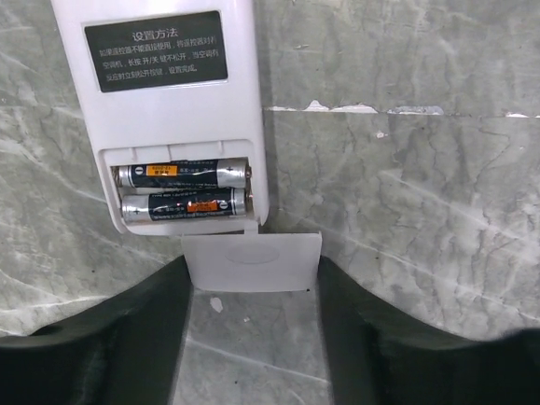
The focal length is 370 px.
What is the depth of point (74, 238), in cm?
14.8
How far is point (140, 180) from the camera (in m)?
0.121
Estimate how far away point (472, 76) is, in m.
0.118
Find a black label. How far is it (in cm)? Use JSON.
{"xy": [168, 49], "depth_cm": 9.9}
